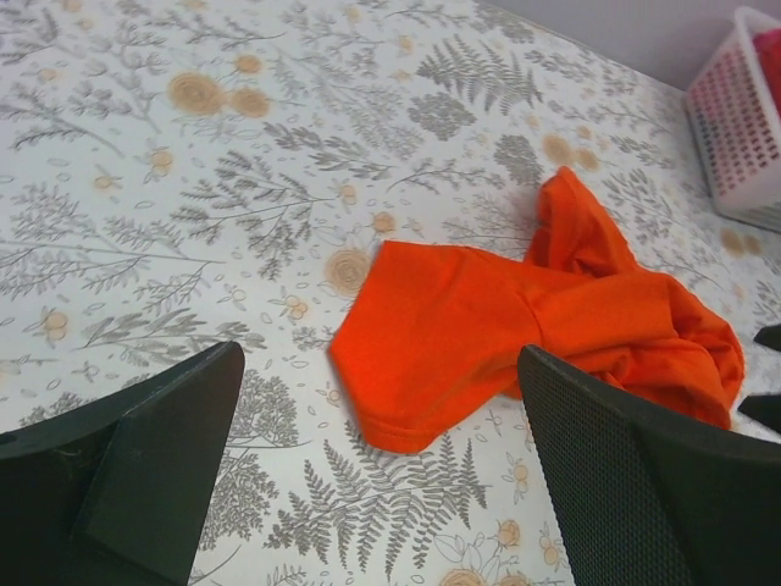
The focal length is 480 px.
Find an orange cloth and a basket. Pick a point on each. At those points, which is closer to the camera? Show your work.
Orange cloth: pixel (441, 322), depth: about 35.0 cm
Basket: pixel (730, 106), depth: about 55.4 cm
Comparison: 35.0 < 55.4
Closer to the camera: orange cloth
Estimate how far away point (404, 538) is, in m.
0.312
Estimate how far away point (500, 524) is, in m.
0.341
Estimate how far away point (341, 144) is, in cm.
40.0
